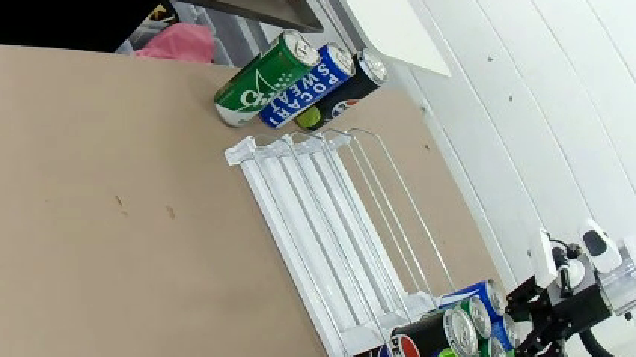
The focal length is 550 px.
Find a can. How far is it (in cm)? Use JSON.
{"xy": [290, 57], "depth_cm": 56.0}
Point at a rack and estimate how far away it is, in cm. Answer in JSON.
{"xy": [339, 208], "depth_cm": 72.8}
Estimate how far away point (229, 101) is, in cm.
62.0
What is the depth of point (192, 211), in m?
0.54
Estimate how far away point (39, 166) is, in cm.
42.7
